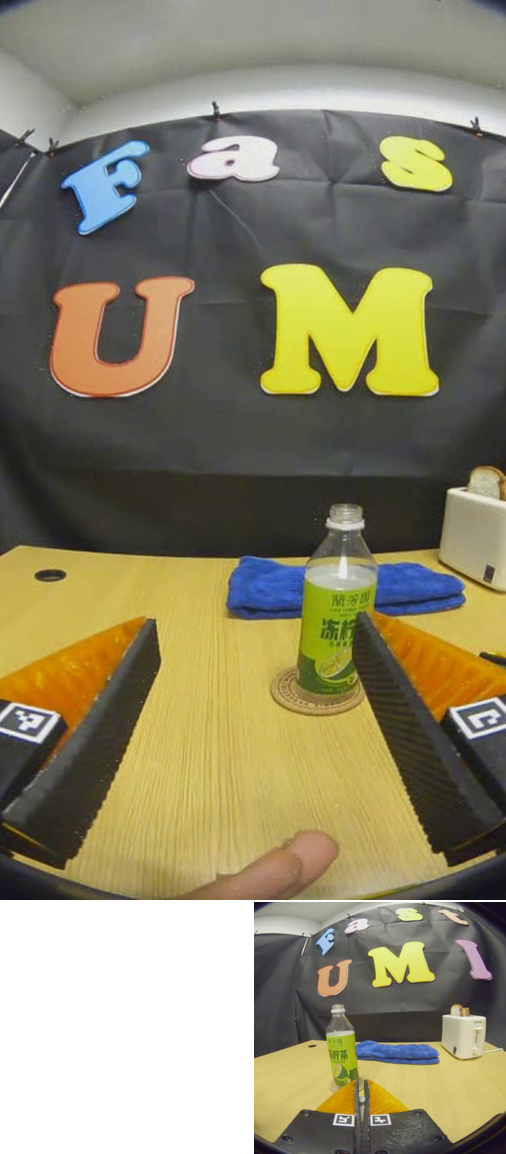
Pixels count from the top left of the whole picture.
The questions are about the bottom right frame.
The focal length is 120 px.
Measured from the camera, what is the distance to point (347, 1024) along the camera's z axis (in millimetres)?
234

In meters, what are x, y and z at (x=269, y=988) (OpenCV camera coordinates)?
(-0.954, -0.407, 0.684)

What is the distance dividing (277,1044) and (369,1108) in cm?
101.3

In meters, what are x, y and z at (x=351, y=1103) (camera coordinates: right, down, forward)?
(-0.022, 0.076, 0.086)

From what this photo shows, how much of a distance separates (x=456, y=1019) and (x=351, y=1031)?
354mm

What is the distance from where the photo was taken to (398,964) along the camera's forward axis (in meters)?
0.59

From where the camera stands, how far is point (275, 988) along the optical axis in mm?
694

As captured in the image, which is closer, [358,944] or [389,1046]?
[389,1046]

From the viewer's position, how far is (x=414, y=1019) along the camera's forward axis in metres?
0.60

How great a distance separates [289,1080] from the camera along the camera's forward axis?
0.819 feet

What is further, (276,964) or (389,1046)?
(276,964)

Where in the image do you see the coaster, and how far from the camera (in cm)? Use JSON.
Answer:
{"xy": [335, 1087], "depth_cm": 24.2}

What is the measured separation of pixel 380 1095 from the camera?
104 millimetres

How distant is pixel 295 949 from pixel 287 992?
0.61 metres

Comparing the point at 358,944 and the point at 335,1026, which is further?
the point at 358,944

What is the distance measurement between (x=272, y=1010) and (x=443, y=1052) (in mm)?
1188

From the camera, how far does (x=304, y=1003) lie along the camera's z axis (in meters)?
0.81

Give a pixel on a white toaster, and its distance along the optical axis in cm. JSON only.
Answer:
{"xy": [463, 1035], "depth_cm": 33.0}

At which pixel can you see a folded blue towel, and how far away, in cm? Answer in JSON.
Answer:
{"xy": [397, 1052], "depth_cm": 41.6}

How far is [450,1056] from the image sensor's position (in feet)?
1.29
